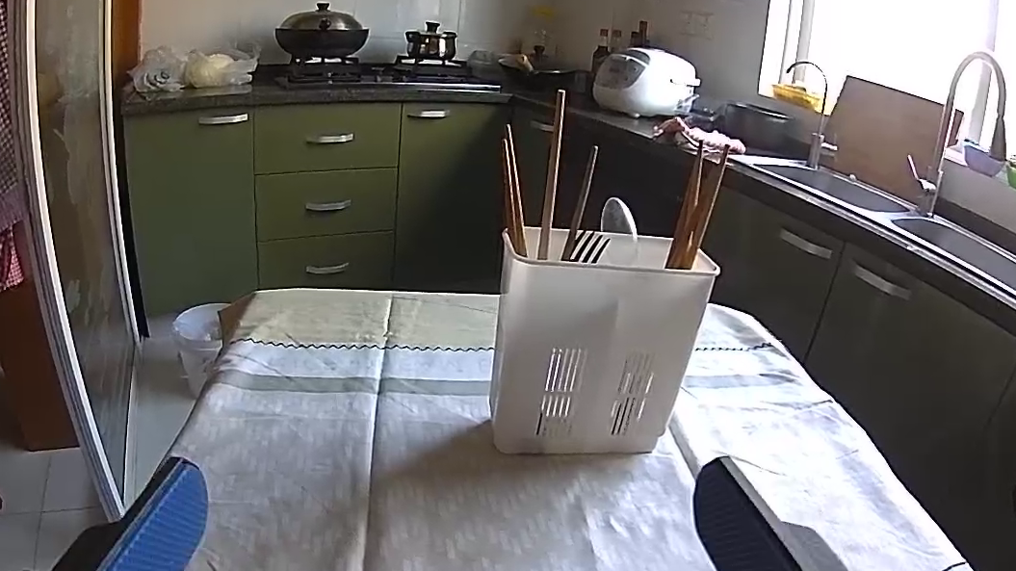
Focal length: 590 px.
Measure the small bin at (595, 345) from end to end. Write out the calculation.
Real span ~ 16.2 cm
Endpoints: (593, 451), (613, 235)
Span in the image = sqrt((613 - 593)**2 + (451 - 235)**2) = 217 px
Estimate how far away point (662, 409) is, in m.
0.415
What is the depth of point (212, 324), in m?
1.645
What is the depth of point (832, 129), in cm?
132.9
